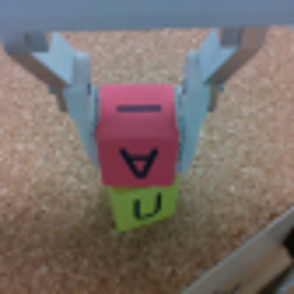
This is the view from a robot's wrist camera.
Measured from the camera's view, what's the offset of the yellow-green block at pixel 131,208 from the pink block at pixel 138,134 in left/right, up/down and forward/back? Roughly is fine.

left by 0 cm, then down by 4 cm, then forward by 3 cm

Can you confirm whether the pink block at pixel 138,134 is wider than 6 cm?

no

